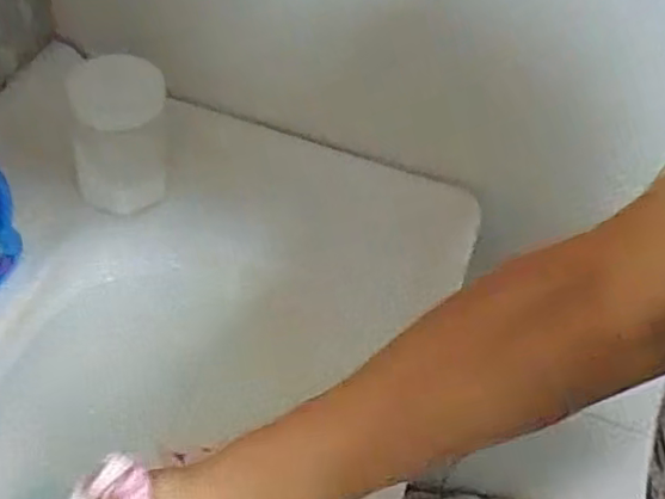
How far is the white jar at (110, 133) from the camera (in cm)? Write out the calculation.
Edges: (115, 54), (118, 214)
Real size ≈ 15.4 cm
Size in the image = sqrt((118 - 115)^2 + (214 - 54)^2) = 160 px
Focal length ≈ 730 px
Distance from the camera = focal length * real size / size in the image = 730 * 15.4 / 160 = 70.3 cm
